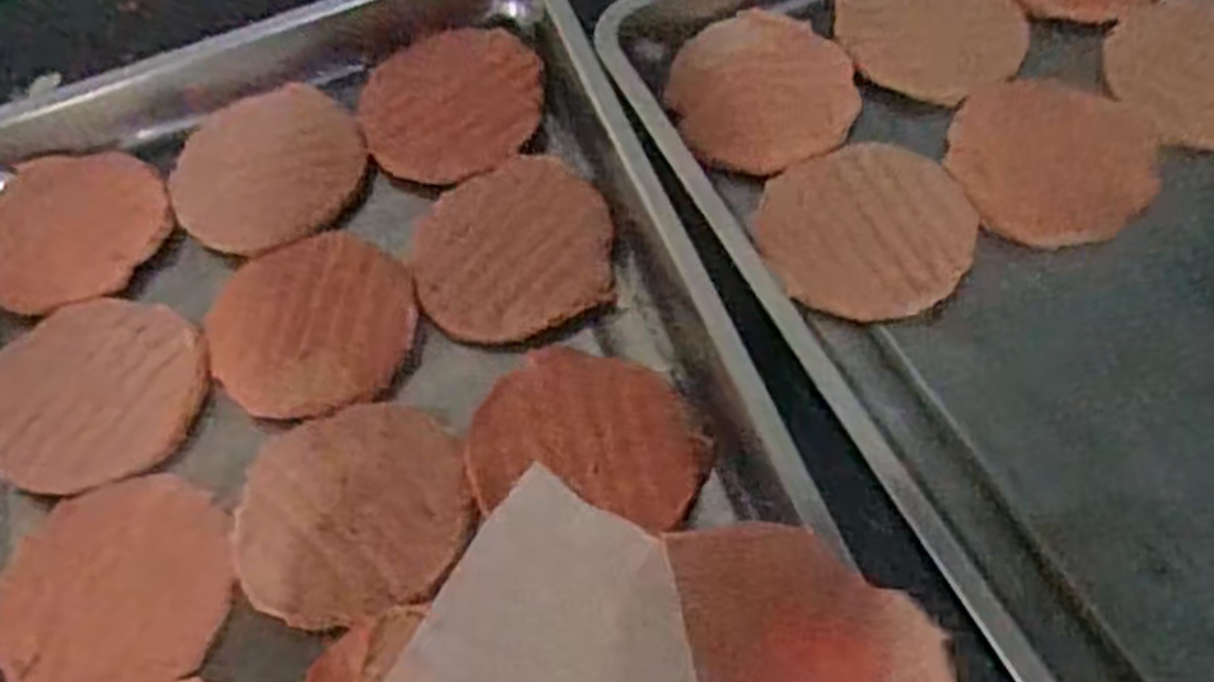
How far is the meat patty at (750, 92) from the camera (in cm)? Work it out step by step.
Edge pixels: (664, 99), (862, 99)
Physical size ≈ 11.5 cm
Size in the image = 862 - 664 = 198 px
Focal length ≈ 1000 px
Depth = focal length * physical size / size in the image = 1000 * 11.5 / 198 = 58.1 cm
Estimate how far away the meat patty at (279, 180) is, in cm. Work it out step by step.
Edge pixels: (171, 208), (360, 130)
Physical size ≈ 11.7 cm
Size in the image = sqrt((360 - 171)^2 + (208 - 130)^2) = 204 px
Depth = focal length * physical size / size in the image = 1000 * 11.7 / 204 = 57.4 cm
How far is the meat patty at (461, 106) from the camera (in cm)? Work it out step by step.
Edge pixels: (356, 106), (543, 106)
Physical size ≈ 10.9 cm
Size in the image = 543 - 356 = 187 px
Depth = focal length * physical size / size in the image = 1000 * 10.9 / 187 = 58.3 cm
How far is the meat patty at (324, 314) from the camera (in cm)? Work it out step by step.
Edge pixels: (202, 324), (419, 324)
Physical size ≈ 11.4 cm
Size in the image = 419 - 202 = 217 px
Depth = focal length * physical size / size in the image = 1000 * 11.4 / 217 = 52.5 cm
